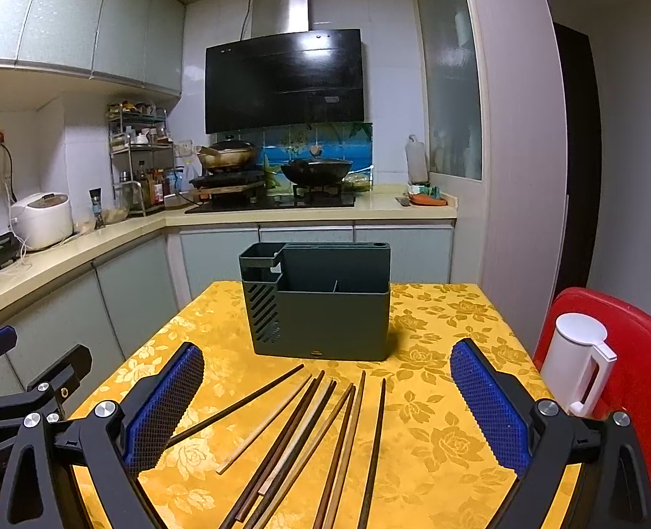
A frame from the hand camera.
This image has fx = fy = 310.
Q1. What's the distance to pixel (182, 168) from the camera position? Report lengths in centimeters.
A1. 163.0cm.

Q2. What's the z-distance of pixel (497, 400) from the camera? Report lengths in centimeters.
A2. 7.4cm.

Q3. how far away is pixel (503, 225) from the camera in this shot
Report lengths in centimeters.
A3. 80.3cm.

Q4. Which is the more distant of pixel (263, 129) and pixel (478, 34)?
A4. Pixel (263, 129).

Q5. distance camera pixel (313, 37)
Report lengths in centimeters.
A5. 124.7cm.

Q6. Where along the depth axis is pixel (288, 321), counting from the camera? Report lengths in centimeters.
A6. 43.7cm.

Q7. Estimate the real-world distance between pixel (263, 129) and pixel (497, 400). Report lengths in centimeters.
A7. 172.0cm.

